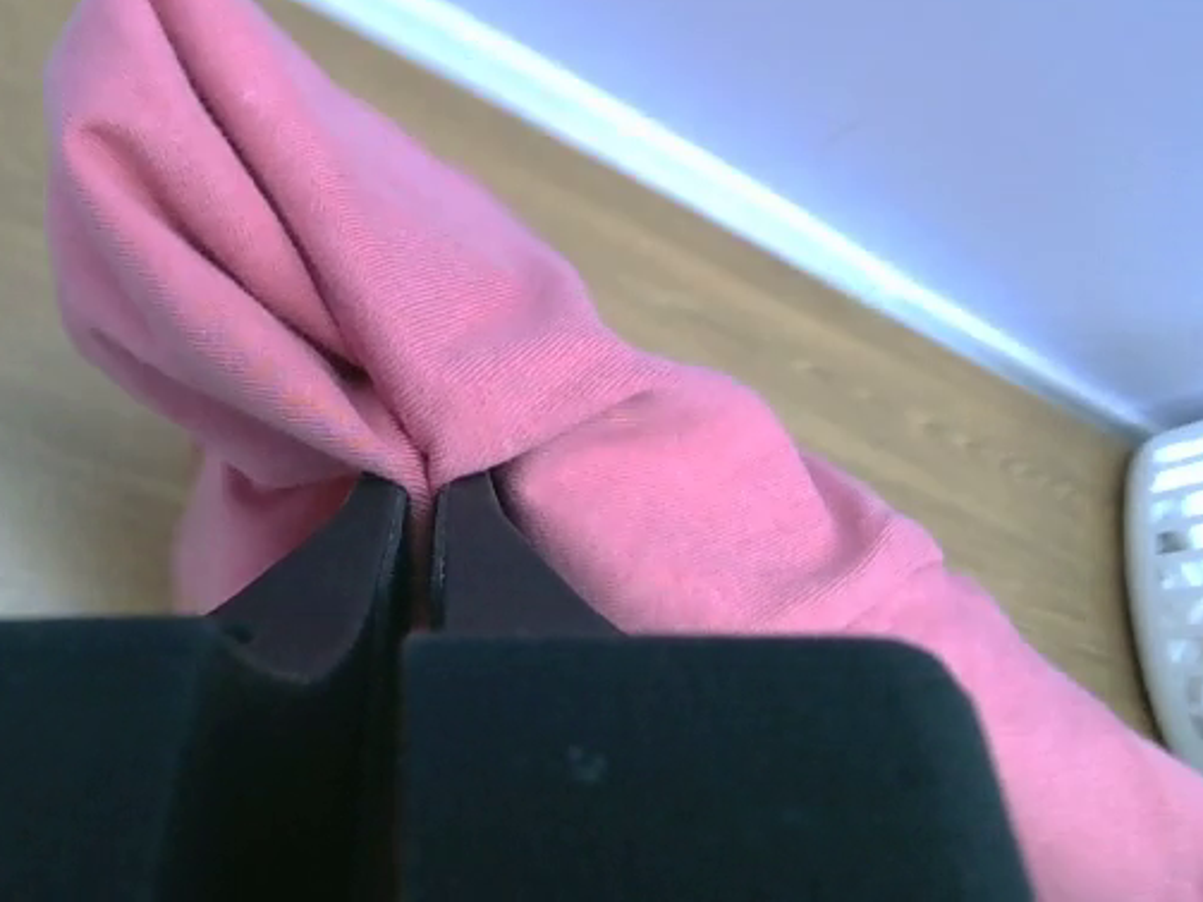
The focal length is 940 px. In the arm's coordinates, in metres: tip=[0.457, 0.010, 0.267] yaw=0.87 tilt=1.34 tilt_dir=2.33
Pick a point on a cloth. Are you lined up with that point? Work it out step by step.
Cloth: at (417, 305)
Spot straight below the gripper: (430, 457)
Error right in the image ~ -0.014 m
Error up in the image ~ 0.012 m
Image right, in the arm's axes = (cos(yaw), sin(yaw)) = (cos(0.87), sin(0.87)) = (0.645, 0.764)
Image up, in the arm's axes = (-sin(yaw), cos(yaw)) = (-0.764, 0.645)
Move = error right * image right + error up * image up = -0.014 * (0.645, 0.764) + 0.012 * (-0.764, 0.645) = (-0.018, -0.003) m
New position = tip + move = (0.457, 0.010) + (-0.018, -0.003) = (0.439, 0.007) m
Distance to move = sqrt((-0.018)**2 + (-0.003)**2) = 0.018 m
Lined up (within 0.02 m)? 0.018 < 0.02, so yes
